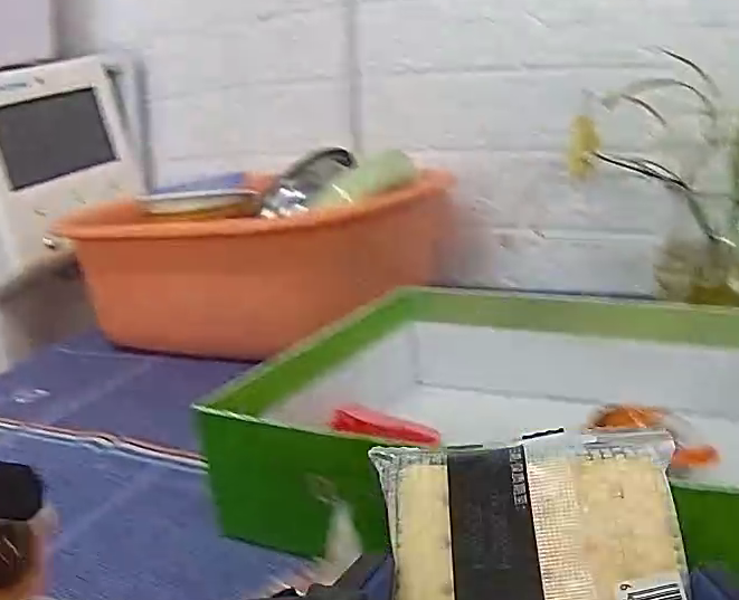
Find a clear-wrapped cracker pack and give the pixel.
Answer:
[536, 568]

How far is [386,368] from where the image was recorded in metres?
0.537

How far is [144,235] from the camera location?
62.8 cm

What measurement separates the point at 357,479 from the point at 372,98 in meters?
0.547

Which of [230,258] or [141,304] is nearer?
[230,258]

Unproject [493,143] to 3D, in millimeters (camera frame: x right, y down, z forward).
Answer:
(113, -148, 770)

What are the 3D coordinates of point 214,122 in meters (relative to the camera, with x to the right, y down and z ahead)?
(-0.181, -0.201, 0.926)

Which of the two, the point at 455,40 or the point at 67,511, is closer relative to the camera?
the point at 67,511

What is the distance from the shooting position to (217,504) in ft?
1.325

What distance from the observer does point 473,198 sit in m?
0.795

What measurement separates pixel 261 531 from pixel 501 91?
0.502 meters

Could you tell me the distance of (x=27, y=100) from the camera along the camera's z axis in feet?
2.782

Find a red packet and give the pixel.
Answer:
[384,425]

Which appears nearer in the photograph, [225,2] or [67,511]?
[67,511]

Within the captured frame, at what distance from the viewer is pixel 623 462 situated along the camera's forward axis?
5.74 inches

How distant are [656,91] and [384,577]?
0.643m

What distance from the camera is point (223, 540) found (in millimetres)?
405

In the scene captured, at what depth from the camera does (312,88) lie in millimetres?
851

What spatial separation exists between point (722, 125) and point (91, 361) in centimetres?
58.7
